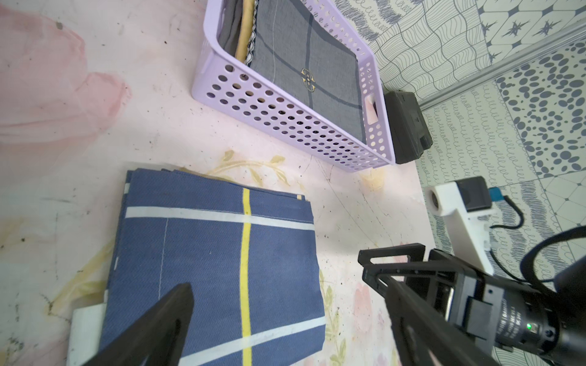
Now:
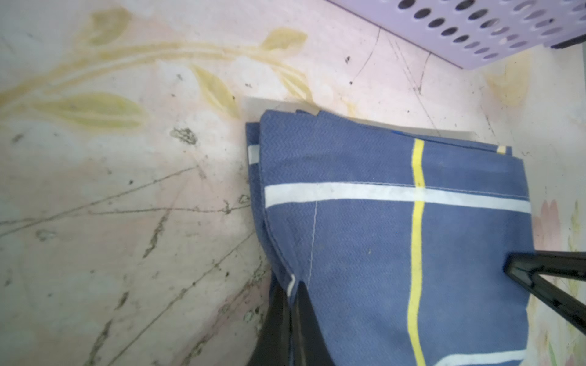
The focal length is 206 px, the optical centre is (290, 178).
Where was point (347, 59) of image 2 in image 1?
[299, 166]
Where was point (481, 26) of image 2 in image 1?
[348, 159]
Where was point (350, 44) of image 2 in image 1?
[300, 161]
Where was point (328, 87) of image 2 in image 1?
[292, 177]
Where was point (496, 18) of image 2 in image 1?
[351, 158]
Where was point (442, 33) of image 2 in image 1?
[335, 159]
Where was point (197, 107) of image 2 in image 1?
[250, 181]
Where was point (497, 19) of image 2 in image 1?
[352, 158]
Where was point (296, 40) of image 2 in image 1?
[281, 159]
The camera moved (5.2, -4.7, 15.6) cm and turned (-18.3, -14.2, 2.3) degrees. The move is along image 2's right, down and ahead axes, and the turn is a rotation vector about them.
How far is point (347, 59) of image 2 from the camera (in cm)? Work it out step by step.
Same point in image 1: (299, 166)
Lens distortion: small, but non-square pixels can throw off triangulation
Estimated depth ≈ 12.4 cm
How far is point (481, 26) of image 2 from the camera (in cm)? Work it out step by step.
Same point in image 1: (348, 159)
Lens distortion: small, but non-square pixels can throw off triangulation
Estimated depth ≈ 13.3 cm
